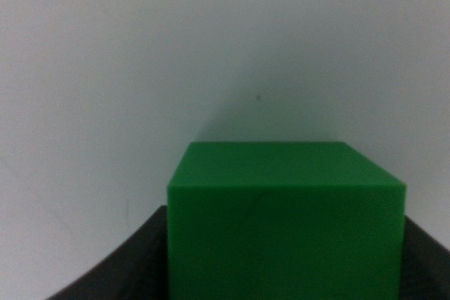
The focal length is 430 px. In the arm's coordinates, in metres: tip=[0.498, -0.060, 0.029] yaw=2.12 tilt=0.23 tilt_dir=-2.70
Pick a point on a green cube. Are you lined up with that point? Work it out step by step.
Green cube: at (286, 219)
Spot straight below the gripper: (275, 242)
Error right in the image ≈ 0.000 m
Error up in the image ≈ 0.014 m
Image right, in the arm's axes = (cos(yaw), sin(yaw)) = (cos(2.12), sin(2.12)) = (-0.522, 0.853)
Image up, in the arm's axes = (-sin(yaw), cos(yaw)) = (-0.853, -0.522)
Move = error right · image right + error up · image up = 0.000 · (-0.522, 0.853) + 0.014 · (-0.853, -0.522) = (-0.012, -0.007) m
New position = tip + move = (0.498, -0.060) + (-0.012, -0.007) = (0.486, -0.067) m
Length of the move = √((-0.012)² + (-0.007)²) = 0.014 m
Lined up (within 0.02 m)? 0.014 < 0.02, so yes
